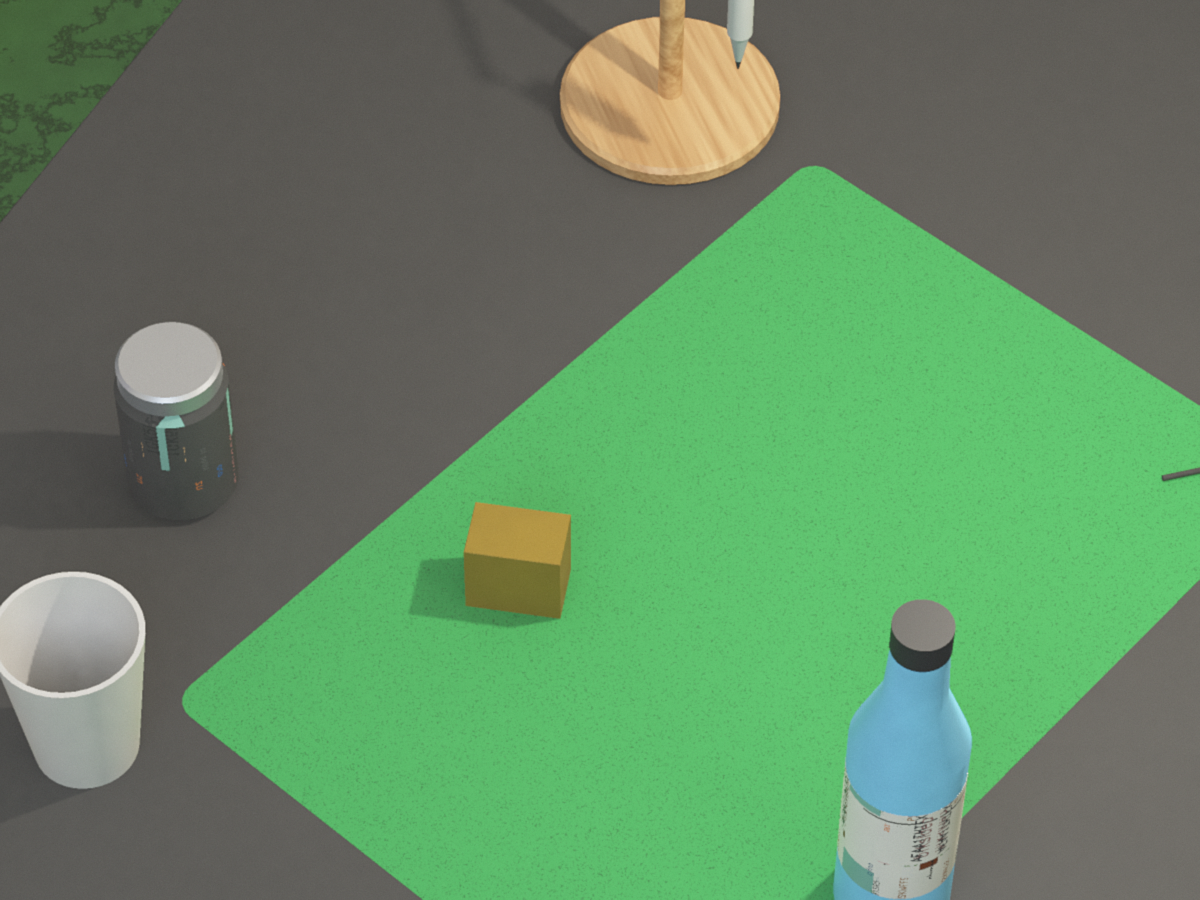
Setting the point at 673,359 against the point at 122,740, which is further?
the point at 673,359

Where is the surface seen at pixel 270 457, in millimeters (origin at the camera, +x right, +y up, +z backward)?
(-185, -4, -2135)

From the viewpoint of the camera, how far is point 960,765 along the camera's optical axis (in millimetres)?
1838

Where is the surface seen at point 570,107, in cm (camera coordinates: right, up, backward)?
(-1.8, 20.6, -228.7)

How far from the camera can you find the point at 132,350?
2045mm

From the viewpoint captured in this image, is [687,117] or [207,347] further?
[687,117]

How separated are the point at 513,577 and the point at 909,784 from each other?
11.93 inches

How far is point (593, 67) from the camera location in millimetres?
2308

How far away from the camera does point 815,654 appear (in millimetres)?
2051

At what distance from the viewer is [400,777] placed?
6.562ft

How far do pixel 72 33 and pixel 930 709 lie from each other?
73.53 inches

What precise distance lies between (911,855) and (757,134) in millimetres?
558

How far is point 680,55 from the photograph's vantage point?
226.5 centimetres

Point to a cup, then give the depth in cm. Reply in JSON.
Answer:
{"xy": [74, 655], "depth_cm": 199.9}

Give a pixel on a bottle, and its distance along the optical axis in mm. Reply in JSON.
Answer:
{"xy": [905, 769], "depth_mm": 1825}

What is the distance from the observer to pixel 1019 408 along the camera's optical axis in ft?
7.085

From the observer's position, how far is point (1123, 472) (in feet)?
6.991

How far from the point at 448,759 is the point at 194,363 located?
0.828 feet

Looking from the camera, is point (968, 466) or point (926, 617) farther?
point (968, 466)
